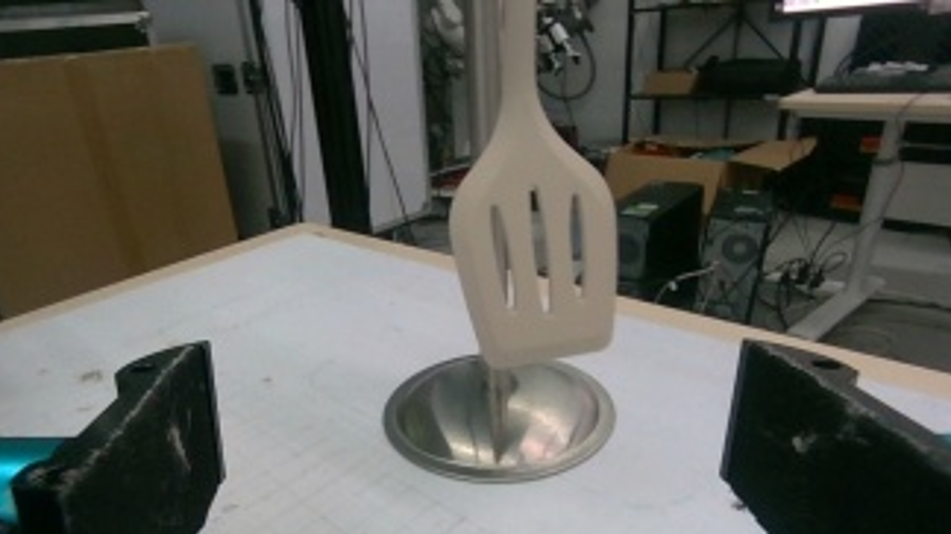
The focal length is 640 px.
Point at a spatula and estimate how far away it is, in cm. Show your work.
Position in the image: (541, 318)
Edges: (456, 197), (588, 166)
Size in the image = √((588 − 456)² + (197 − 166)²) = 136 px
Physical size ≈ 5.9 cm
Depth = focal length × physical size ÷ size in the image = 640 × 5.9 ÷ 136 = 27.8 cm
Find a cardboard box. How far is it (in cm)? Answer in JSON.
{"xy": [77, 148], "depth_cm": 179.2}
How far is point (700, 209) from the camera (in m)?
1.862
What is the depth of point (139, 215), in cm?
194.4
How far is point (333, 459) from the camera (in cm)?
38.8
